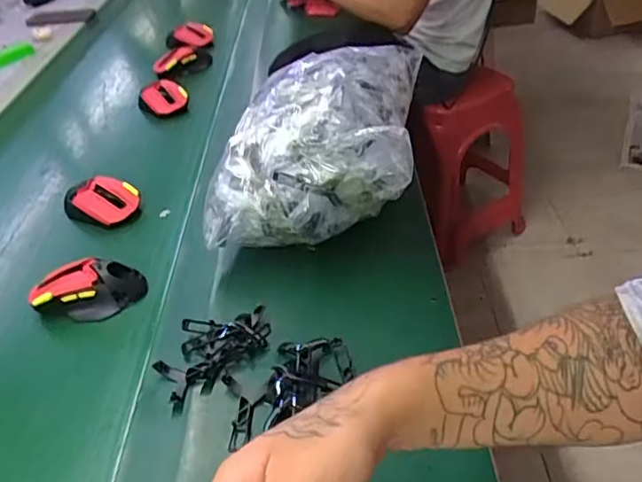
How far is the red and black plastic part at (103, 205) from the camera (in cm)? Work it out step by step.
Endpoints: (66, 192), (140, 210)
Real size ≈ 9.9 cm
Apparent size = √((140 − 66)² + (210 − 192)²) = 76 px
Focal length ≈ 590 px
Depth = focal length × real size / apparent size = 590 × 9.9 / 76 = 76.9 cm
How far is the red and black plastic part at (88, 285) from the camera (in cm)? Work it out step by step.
Endpoints: (39, 282), (141, 299)
Real size ≈ 11.1 cm
Apparent size = √((141 − 39)² + (299 − 282)²) = 103 px
Depth = focal length × real size / apparent size = 590 × 11.1 / 103 = 63.6 cm
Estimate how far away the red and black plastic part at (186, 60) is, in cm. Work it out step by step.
Endpoints: (153, 67), (212, 55)
Real size ≈ 11.5 cm
Apparent size = √((212 − 153)² + (67 − 55)²) = 60 px
Depth = focal length × real size / apparent size = 590 × 11.5 / 60 = 113.1 cm
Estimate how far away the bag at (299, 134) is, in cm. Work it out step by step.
Endpoints: (213, 173), (413, 173)
Real size ≈ 23.6 cm
Apparent size = 413 − 213 = 200 px
Depth = focal length × real size / apparent size = 590 × 23.6 / 200 = 69.6 cm
